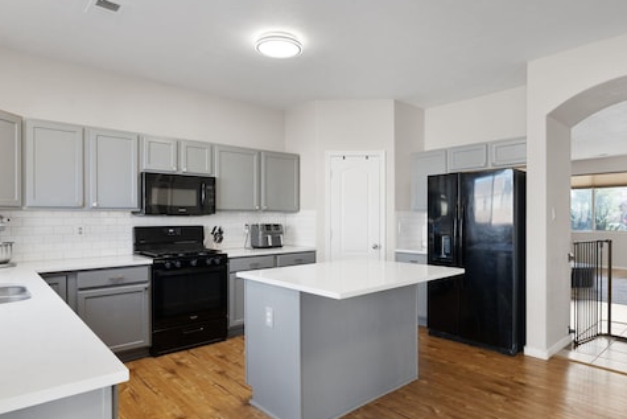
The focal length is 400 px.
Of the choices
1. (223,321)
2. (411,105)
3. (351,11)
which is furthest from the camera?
(411,105)

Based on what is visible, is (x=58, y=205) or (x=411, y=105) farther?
(x=411, y=105)

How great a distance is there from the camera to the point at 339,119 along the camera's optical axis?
494 cm

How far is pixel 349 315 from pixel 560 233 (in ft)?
8.02

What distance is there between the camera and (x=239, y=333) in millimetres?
4270

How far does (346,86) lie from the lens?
14.6 ft

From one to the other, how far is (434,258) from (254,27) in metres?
2.77

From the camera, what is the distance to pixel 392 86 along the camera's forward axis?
14.4 ft

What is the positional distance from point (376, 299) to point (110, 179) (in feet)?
8.86

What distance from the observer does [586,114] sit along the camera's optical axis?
3.82 m

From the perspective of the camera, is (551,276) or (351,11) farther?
(551,276)

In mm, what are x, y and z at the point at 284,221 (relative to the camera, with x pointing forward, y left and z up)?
(5358, 383, -165)

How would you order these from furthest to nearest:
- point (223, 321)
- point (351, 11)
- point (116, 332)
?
point (223, 321) > point (116, 332) > point (351, 11)

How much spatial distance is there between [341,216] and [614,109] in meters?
3.75

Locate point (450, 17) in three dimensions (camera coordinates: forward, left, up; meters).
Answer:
(2.93, -1.00, 1.38)

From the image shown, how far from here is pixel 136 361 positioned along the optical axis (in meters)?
3.55

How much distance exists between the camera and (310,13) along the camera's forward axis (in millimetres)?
2902

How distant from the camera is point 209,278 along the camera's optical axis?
3969 millimetres

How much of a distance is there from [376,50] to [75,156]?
2.80 m

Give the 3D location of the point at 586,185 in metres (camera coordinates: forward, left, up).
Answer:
(9.55, -6.62, 0.57)

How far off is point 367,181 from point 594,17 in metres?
2.64

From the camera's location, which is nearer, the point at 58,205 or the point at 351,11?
the point at 351,11

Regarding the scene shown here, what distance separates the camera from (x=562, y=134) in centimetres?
382
